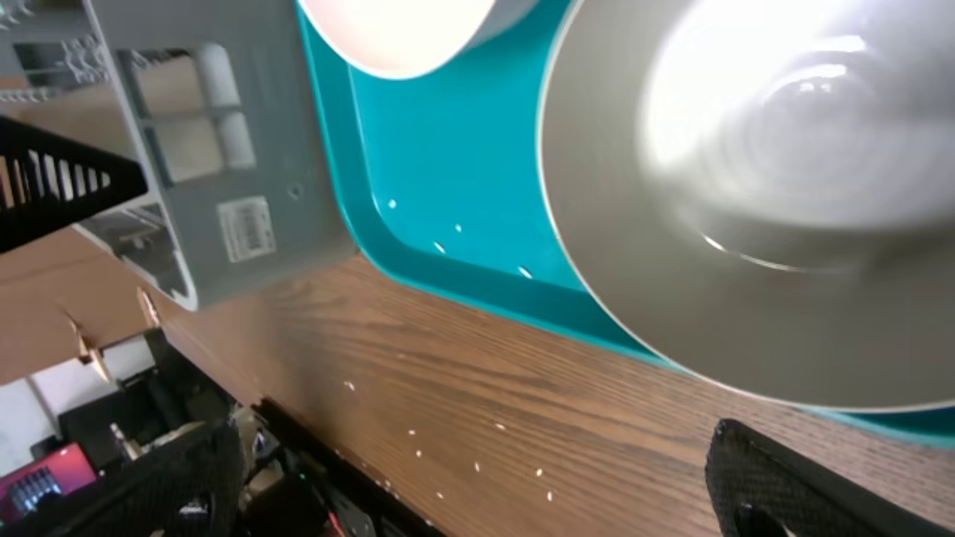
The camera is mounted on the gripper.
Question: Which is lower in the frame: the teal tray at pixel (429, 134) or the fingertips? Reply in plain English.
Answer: The fingertips are lower in the frame.

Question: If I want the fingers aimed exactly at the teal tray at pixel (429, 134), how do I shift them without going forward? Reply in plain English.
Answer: 23 mm to the left and 32 mm up in the tool frame.

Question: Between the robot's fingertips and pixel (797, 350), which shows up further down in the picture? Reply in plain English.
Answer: In the picture, the robot's fingertips appear further down.

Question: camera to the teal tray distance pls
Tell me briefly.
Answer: Close to 234 mm.

